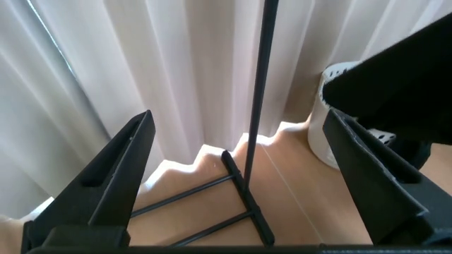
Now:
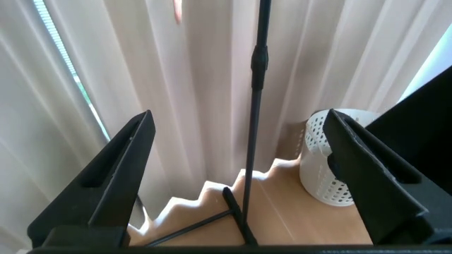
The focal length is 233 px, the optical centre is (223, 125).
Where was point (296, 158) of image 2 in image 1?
[304, 120]
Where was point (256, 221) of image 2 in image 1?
[258, 187]
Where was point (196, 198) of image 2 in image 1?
[191, 163]
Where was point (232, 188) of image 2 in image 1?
[232, 152]
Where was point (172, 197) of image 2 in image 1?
[164, 160]
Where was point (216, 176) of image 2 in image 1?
[214, 137]
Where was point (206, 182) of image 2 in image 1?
[203, 146]
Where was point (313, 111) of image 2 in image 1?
[328, 63]
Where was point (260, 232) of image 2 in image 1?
[263, 198]
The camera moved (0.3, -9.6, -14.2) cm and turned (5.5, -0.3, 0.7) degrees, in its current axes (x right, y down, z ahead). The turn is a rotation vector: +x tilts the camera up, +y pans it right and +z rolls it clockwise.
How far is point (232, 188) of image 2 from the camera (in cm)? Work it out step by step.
Same point in image 1: (232, 152)
Lens distortion: small
With the camera's turn undone = (232, 152) rotated by (-5.5, 0.3, -0.7) degrees = (234, 175)
Shift in y = 175 - 188 = -13 px
Pixels from centre = 175 - 125 = 50 px
Depth = (focal length × move down - pixels from centre × move ahead) / shift = (233 × (-9.6) - 50 × (-14.2)) / (-13) = (-2236.8 - (-710)) / (-13) = -1526.8 / (-13) = 117.4 cm
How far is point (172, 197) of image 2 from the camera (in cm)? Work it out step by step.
Same point in image 1: (164, 160)
Lens distortion: small
With the camera's turn undone = (164, 160) rotated by (-5.5, 0.3, -0.7) degrees = (165, 184)
Shift in y = 184 - 197 = -13 px
Pixels from centre = 184 - 125 = 59 px
Depth = (focal length × move down - pixels from centre × move ahead) / shift = (233 × (-9.6) - 59 × (-14.2)) / (-13) = (-2236.8 - (-837.8)) / (-13) = -1399 / (-13) = 107.6 cm
